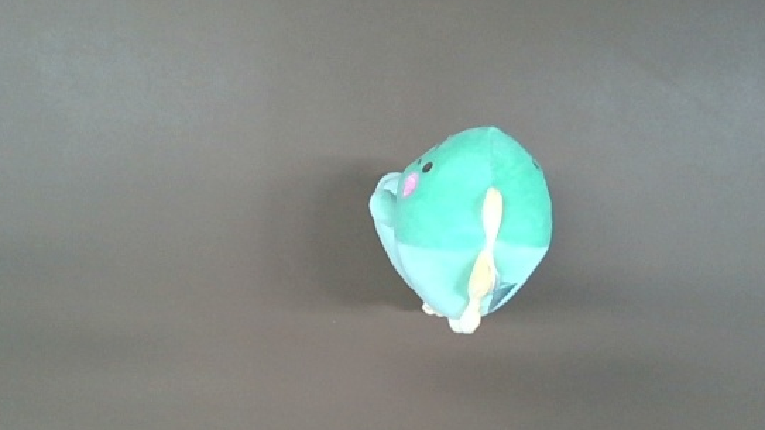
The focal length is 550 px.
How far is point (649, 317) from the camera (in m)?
0.522
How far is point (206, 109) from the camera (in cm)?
48.4
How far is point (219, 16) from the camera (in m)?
0.467
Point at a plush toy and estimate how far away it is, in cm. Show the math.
Position in the image: (462, 219)
Edge pixels: (423, 154), (517, 290)
Span in pixels = √((517 − 423)² + (290 − 154)²) = 165 px
Actual span ≈ 10.5 cm
Depth = focal length × actual span ÷ span in pixels = 550 × 10.5 ÷ 165 = 35.0 cm
